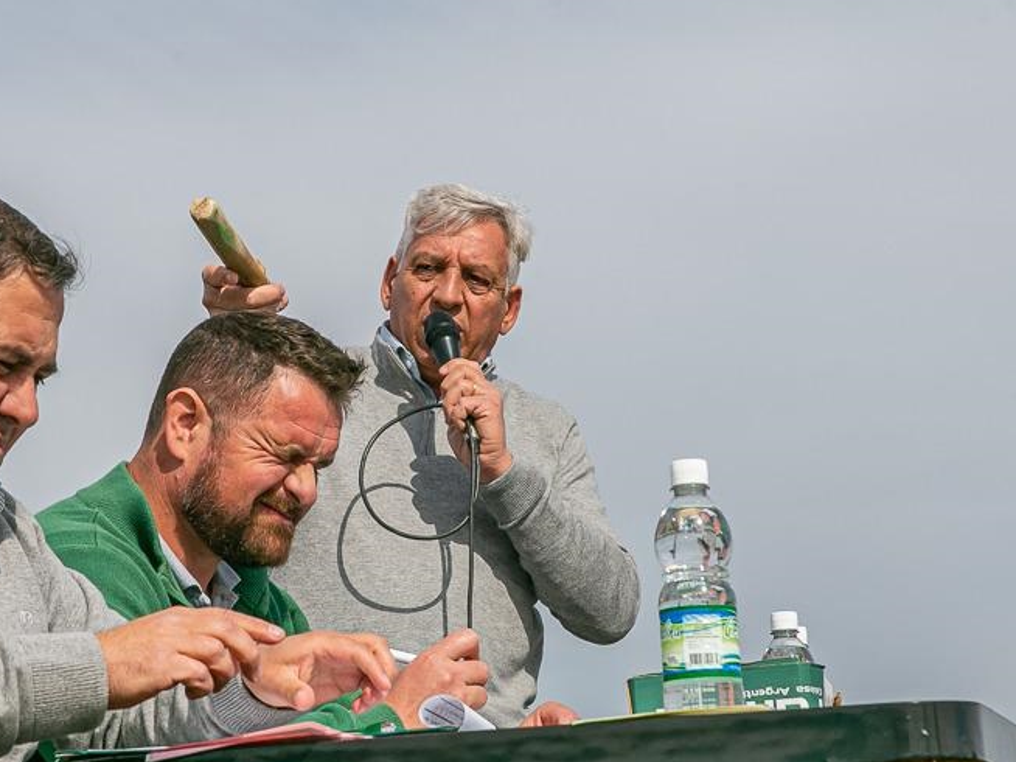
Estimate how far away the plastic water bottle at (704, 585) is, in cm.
583.6
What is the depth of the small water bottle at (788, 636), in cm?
710.5
